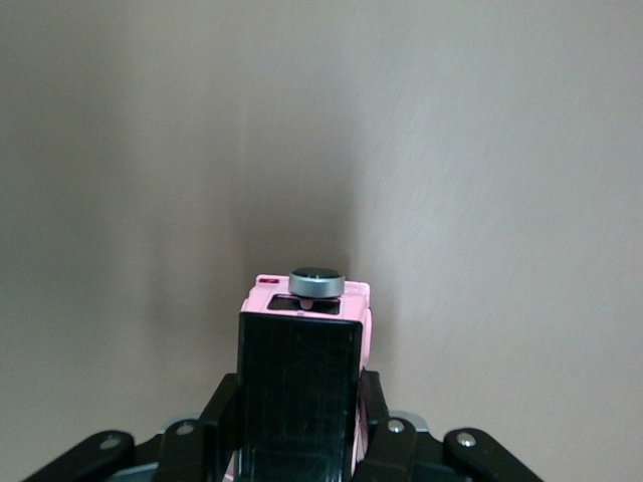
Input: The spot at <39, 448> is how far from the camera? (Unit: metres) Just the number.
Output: 0.218
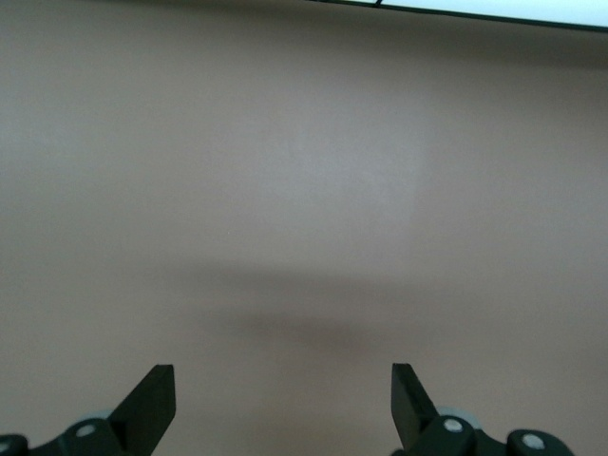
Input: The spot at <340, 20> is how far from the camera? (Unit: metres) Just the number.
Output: 0.528
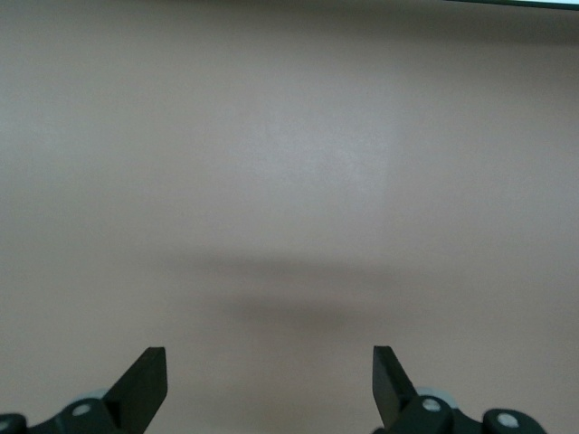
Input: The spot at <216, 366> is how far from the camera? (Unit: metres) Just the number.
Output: 0.579
